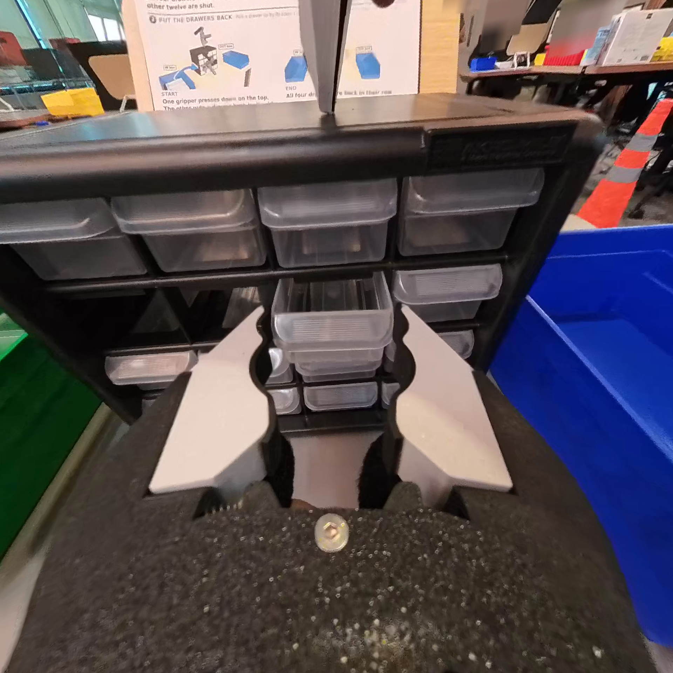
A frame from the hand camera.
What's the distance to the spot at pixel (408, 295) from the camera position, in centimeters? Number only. 14.6
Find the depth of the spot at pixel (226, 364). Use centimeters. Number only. 9.5
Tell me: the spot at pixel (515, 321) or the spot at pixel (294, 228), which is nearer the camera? spot at pixel (294, 228)
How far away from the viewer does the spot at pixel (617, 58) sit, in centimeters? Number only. 170.3
